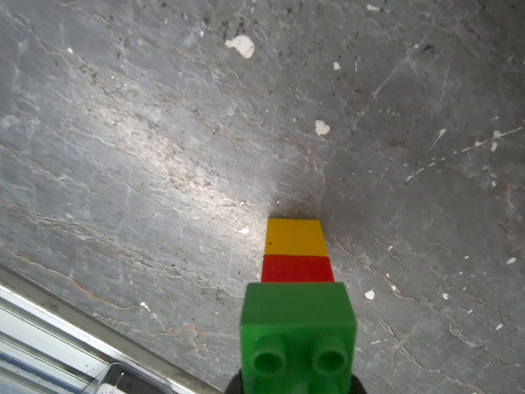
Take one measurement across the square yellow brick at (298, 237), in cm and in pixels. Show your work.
Real span ≈ 3.1 cm
Opposite edges: (266, 236), (323, 238)
Span in the image = √((323 − 266)² + (238 − 236)²) = 57 px
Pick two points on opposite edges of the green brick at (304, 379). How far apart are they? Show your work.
Real span ≈ 3.1 cm
Opposite edges: (242, 379), (350, 379)
Span in the image = 350 − 242 = 108 px
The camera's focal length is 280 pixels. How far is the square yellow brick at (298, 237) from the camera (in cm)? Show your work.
Distance = focal length × real span / span in the image = 280 × 3.1 / 57 = 15.2 cm
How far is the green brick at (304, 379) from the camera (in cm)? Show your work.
Distance = focal length × real span / span in the image = 280 × 3.1 / 108 = 8.0 cm
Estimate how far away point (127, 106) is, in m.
0.137
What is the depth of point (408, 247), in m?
0.180
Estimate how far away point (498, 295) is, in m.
0.202
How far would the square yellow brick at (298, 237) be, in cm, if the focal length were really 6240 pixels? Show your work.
Distance = focal length × real span / span in the image = 6240 × 3.1 / 57 = 339.4 cm
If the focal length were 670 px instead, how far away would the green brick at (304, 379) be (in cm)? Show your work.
Distance = focal length × real span / span in the image = 670 × 3.1 / 108 = 19.2 cm
